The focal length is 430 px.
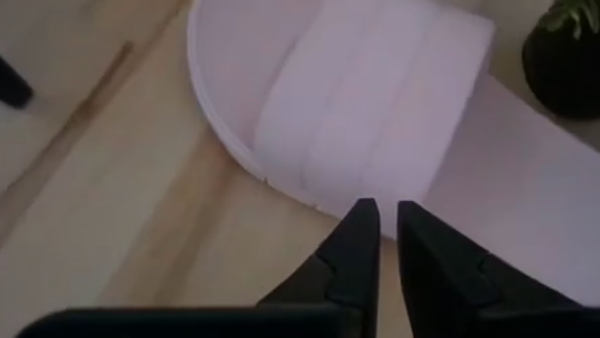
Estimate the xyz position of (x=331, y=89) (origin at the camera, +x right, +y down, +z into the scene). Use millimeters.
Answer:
(13, -31, 166)

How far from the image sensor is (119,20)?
0.707ft

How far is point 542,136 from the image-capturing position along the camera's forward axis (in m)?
0.197

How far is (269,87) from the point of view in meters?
0.184

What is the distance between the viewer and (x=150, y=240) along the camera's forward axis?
194 mm

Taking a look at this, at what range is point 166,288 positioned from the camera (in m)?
0.190

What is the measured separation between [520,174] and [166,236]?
164mm

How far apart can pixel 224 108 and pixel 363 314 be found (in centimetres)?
14.0

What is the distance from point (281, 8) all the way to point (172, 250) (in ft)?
0.386

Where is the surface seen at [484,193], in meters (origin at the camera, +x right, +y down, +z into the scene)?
(0.086, 0.012, 0.193)

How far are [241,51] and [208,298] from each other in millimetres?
107

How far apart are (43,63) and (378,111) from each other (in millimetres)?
156

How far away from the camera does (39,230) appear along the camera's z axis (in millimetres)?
191

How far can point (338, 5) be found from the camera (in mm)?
179

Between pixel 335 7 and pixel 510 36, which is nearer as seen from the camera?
pixel 335 7

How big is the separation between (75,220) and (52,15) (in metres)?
0.099

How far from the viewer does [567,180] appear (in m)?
0.196

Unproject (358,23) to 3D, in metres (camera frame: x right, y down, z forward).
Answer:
(0.024, -0.060, 0.174)

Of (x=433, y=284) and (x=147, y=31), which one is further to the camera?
(x=147, y=31)

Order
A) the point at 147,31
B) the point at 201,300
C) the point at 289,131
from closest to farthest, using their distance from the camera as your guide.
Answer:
the point at 289,131
the point at 201,300
the point at 147,31

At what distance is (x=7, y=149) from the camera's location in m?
0.197

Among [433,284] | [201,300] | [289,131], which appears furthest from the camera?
[201,300]

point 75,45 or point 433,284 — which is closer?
point 433,284
